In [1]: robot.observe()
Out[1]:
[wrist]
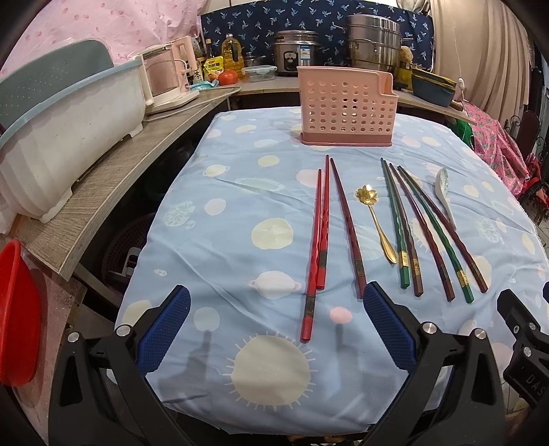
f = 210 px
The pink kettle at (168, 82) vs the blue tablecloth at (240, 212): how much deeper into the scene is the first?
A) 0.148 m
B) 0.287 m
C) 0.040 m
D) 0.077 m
B) 0.287 m
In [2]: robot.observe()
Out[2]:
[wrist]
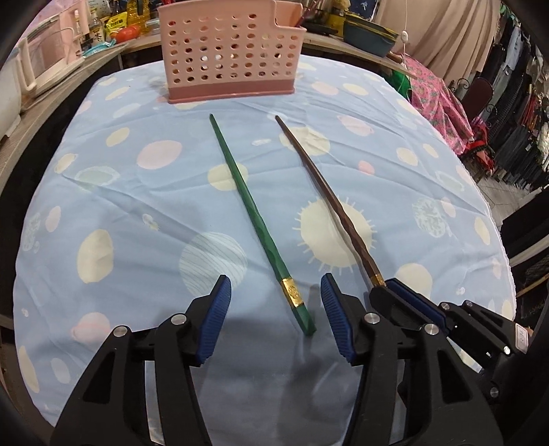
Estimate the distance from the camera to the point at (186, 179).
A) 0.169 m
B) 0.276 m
A) 0.169 m
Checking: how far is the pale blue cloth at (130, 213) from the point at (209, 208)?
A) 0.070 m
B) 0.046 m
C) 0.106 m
A) 0.070 m
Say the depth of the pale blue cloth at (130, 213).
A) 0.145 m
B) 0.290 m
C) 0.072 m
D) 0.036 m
A) 0.145 m
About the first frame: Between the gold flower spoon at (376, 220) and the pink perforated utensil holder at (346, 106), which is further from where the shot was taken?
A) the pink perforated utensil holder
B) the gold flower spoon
A) the pink perforated utensil holder
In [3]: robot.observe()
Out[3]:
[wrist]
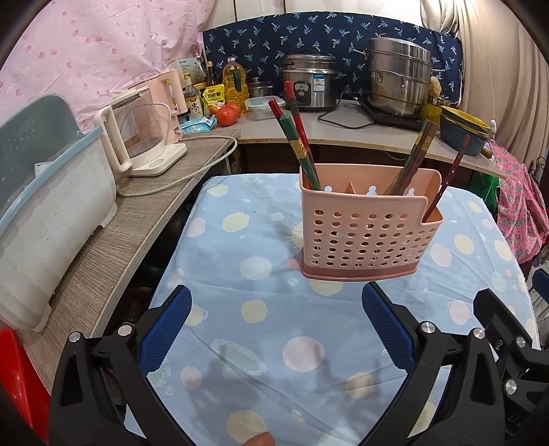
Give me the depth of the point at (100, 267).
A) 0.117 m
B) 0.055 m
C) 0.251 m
C) 0.251 m
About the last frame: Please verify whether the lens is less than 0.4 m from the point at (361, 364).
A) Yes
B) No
A) Yes
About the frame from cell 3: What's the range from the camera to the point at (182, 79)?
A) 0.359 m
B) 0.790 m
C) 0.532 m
B) 0.790 m
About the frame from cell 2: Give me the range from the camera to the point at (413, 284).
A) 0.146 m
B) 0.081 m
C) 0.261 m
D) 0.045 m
A) 0.146 m
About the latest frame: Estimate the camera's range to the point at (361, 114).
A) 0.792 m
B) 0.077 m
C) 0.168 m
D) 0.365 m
A) 0.792 m
